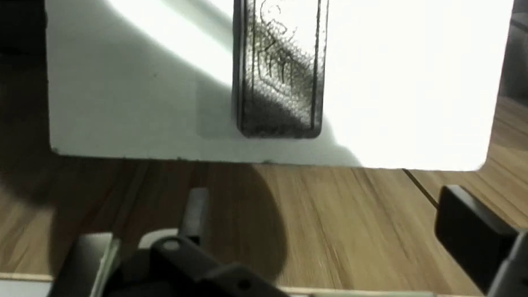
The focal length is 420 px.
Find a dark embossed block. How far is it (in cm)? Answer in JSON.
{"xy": [280, 50], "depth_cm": 25.9}
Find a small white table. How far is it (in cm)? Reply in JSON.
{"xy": [125, 101], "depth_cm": 27.8}
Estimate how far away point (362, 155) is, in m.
0.286
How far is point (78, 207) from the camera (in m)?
0.523
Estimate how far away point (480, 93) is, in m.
0.277
